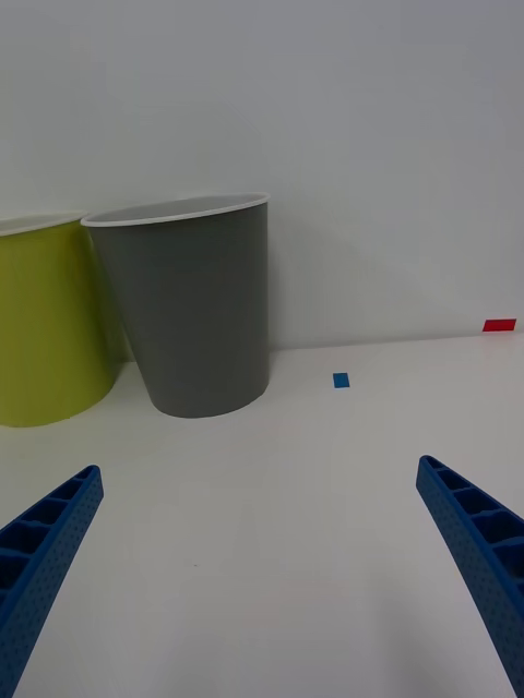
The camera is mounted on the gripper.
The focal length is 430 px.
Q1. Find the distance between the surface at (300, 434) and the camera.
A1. Around 456 mm

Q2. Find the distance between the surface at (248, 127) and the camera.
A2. Around 530 mm

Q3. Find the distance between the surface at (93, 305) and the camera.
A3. Around 580 mm

